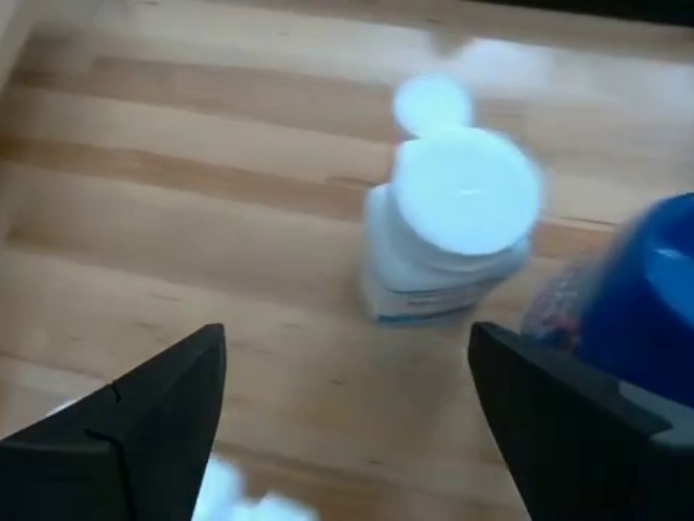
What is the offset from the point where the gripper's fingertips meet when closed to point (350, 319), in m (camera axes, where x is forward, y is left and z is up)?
(0.093, 0.001, -0.007)

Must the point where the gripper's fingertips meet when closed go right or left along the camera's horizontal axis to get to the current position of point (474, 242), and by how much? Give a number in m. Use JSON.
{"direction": "right", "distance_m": 0.030}

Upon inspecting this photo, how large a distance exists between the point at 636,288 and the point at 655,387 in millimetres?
26

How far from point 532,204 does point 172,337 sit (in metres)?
0.150

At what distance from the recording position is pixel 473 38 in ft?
0.814

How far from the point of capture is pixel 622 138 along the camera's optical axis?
9.06 inches

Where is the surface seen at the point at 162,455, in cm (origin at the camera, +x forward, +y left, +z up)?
(6.9, 2.8, -2.9)

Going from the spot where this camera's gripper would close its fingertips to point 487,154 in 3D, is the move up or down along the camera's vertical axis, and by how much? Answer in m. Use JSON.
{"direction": "up", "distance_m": 0.048}

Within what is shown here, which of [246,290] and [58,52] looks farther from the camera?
[58,52]

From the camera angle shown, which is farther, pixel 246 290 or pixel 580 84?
pixel 580 84

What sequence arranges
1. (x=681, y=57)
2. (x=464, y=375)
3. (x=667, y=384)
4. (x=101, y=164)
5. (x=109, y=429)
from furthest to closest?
(x=681, y=57)
(x=101, y=164)
(x=464, y=375)
(x=667, y=384)
(x=109, y=429)

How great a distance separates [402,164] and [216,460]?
0.135m

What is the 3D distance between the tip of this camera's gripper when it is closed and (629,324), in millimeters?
69

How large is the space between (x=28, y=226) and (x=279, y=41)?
15.7cm

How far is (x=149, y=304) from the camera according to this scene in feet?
0.660

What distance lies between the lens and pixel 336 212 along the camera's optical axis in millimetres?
216

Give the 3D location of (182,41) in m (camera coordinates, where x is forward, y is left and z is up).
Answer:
(0.247, 0.089, 0.119)

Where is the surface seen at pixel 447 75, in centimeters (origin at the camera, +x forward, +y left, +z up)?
(24.0, -5.0, 9.3)

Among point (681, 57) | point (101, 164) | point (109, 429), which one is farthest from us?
point (681, 57)

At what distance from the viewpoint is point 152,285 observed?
20.4 centimetres

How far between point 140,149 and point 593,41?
23.7cm

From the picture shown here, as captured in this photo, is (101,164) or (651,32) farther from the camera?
(651,32)

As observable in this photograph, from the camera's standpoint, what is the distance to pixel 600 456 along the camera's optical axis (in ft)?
0.223

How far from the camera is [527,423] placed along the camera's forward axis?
85 mm

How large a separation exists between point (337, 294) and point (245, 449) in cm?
7.4

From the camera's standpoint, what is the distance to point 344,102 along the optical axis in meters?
0.234

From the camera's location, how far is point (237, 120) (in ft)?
0.758
